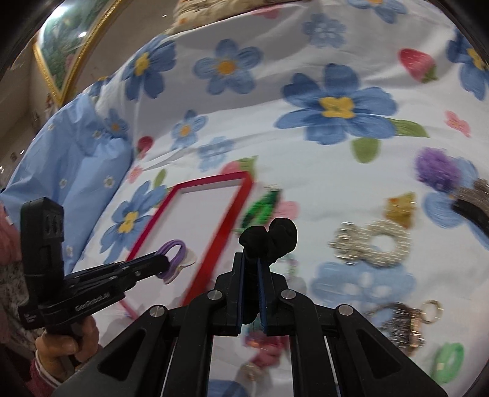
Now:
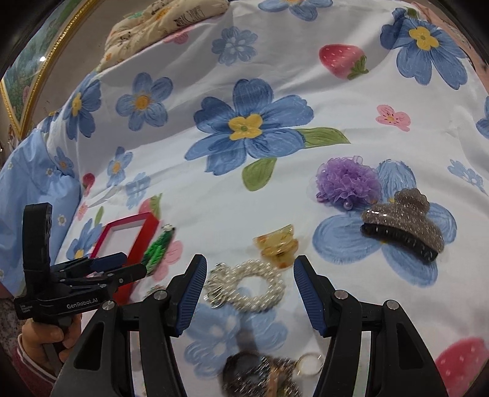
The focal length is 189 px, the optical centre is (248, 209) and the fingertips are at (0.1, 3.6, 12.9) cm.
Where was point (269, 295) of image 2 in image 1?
[400, 252]
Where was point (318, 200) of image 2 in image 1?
[418, 178]
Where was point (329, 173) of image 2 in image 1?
[427, 158]
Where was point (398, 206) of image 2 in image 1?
[478, 192]
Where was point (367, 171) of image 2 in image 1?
[453, 162]
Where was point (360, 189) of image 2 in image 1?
[452, 175]
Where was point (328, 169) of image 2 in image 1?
[425, 155]
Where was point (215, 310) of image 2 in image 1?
[348, 267]
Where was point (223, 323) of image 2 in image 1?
[358, 279]
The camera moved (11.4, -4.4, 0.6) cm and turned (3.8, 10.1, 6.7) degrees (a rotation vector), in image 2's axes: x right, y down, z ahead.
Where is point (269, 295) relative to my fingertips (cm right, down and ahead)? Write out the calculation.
In image 1: (400, 252)
Lens distortion: too large to triangulate
Depth ≈ 16.2 cm
Right of the camera ≈ 1.9 cm
Down from the camera ≈ 8.0 cm
Offset = (right, down, depth) - fingertips = (1.9, 8.0, 16.2) - (0.1, 3.6, 12.9) = (1.8, 4.4, 3.3) cm
Between the fingers? no
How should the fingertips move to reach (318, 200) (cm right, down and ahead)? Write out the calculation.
In image 1: (418, 178)
Lens distortion: too large to triangulate
Depth ≈ 21.8 cm
Right of the camera ≈ 8.6 cm
Down from the camera ≈ -1.1 cm
Offset = (right, down, depth) - fingertips = (8.6, -1.1, 21.8) - (0.1, 3.6, 12.9) = (8.5, -4.7, 8.9) cm
Between the fingers? no
